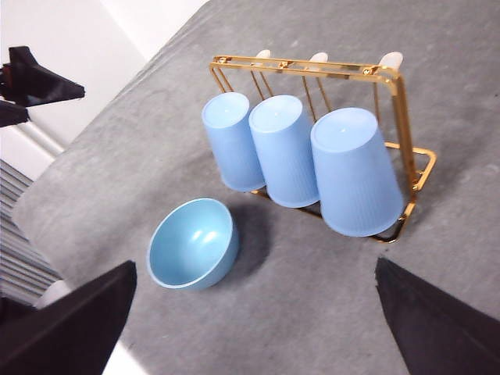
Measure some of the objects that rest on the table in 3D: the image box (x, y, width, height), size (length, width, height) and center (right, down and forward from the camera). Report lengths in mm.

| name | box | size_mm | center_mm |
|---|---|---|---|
| light blue bowl | [146, 198, 93, 92] | [117, 114, 57] | [-62, 78, 446] |

